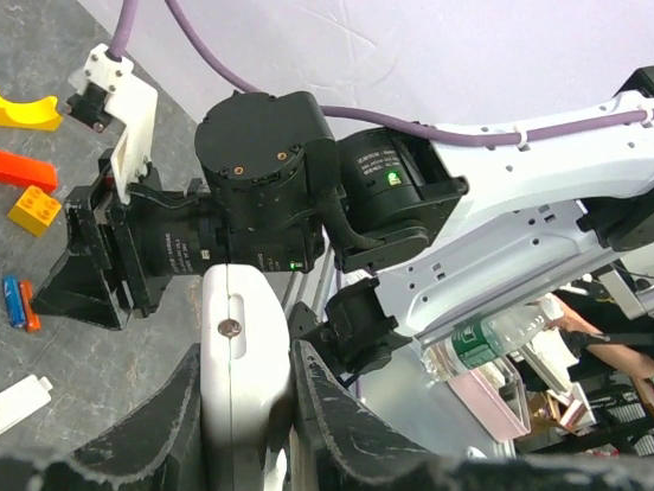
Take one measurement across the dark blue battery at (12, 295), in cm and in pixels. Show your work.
Actual size: about 4.2 cm
Opposite edges: (8, 277), (19, 327)
Size in the image = sqrt((19 - 8)^2 + (327 - 277)^2) = 51 px
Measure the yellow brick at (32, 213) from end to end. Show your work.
Actual size: about 3.6 cm
Opposite edges: (23, 227), (47, 194)
Size in the image = sqrt((47 - 23)^2 + (227 - 194)^2) = 41 px
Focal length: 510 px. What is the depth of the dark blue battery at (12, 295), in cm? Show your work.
Depth = focal length * actual size / size in the image = 510 * 4.2 / 51 = 42.0 cm
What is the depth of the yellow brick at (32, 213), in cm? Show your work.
Depth = focal length * actual size / size in the image = 510 * 3.6 / 41 = 44.8 cm
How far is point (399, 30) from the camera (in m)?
0.67
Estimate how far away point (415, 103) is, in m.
0.71
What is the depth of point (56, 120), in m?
0.52
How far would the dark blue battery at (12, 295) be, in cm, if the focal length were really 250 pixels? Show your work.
Depth = focal length * actual size / size in the image = 250 * 4.2 / 51 = 20.6 cm
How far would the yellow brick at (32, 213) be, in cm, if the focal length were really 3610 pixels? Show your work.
Depth = focal length * actual size / size in the image = 3610 * 3.6 / 41 = 317.0 cm
